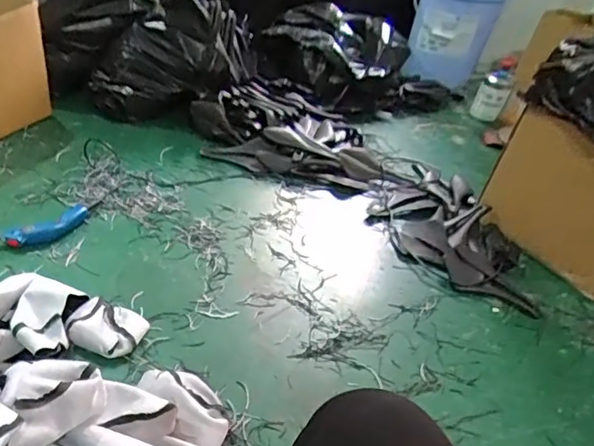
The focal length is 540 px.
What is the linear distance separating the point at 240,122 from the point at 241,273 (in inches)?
23.15

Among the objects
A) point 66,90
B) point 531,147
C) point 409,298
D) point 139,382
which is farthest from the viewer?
point 66,90

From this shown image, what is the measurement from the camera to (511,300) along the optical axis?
1.333 meters

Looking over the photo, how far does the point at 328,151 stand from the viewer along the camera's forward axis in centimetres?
166.3

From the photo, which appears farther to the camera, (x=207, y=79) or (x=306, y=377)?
(x=207, y=79)

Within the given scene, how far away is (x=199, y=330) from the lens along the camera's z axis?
1.060 m

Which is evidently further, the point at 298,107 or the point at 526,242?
the point at 298,107

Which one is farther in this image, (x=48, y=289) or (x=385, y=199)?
(x=385, y=199)

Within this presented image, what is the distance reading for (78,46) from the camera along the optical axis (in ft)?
5.216

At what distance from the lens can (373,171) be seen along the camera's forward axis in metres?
1.694

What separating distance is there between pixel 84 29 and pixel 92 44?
0.044 metres

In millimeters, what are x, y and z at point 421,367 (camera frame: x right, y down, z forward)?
(240, 289, 1106)

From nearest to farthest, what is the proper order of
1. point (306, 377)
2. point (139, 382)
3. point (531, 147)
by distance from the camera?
point (139, 382)
point (306, 377)
point (531, 147)

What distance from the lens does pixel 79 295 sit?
0.992 m

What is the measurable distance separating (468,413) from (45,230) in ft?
3.105

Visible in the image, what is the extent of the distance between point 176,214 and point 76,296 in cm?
43.9

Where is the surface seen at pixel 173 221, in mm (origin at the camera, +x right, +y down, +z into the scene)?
(-313, -2, 1345)

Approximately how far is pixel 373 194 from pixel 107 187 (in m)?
0.740

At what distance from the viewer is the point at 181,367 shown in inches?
37.66

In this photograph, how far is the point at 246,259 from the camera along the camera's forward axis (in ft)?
4.170

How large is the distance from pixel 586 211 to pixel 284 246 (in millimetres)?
676

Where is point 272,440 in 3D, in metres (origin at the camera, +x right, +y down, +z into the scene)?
(-0.040, 0.371, 0.890)

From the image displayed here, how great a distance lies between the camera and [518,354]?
1.208 meters
